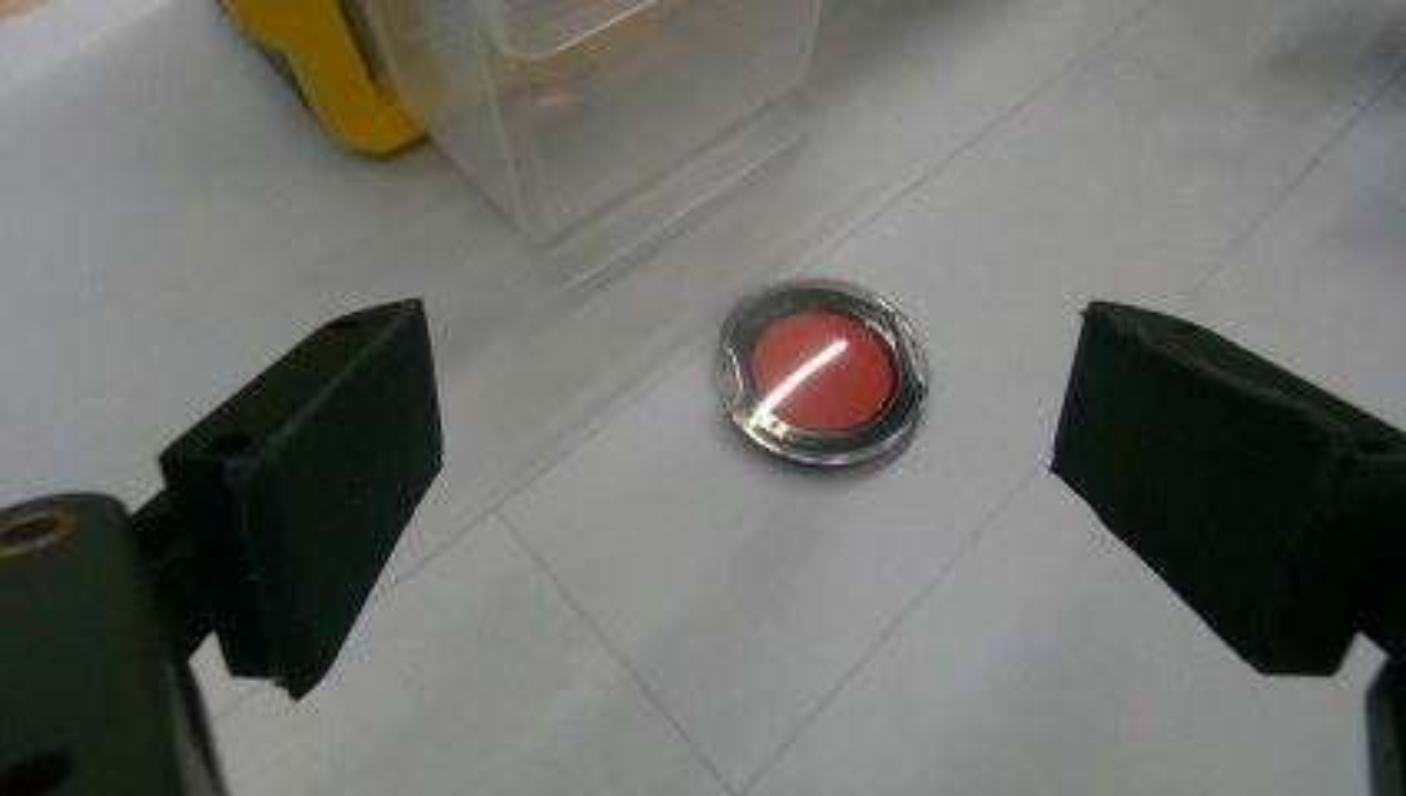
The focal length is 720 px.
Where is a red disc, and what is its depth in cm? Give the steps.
Position in the image: (824, 363)
Edges: (754, 369), (893, 369)
Span in the image = 893 - 754 = 139 px
True span ~ 4.1 cm
Distance from the camera = focal length * true span / span in the image = 720 * 4.1 / 139 = 21.2 cm
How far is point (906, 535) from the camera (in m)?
0.192
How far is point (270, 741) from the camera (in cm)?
16.3
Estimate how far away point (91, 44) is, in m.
0.278
